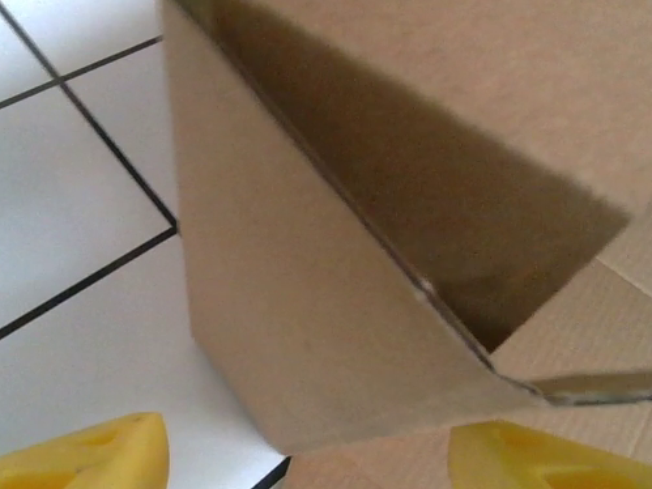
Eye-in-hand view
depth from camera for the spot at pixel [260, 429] 176 mm
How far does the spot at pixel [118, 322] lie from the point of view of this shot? 189 mm
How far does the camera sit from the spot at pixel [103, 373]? 180 mm
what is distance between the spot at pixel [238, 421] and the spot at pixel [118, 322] 58 mm
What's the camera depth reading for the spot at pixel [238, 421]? 180 mm
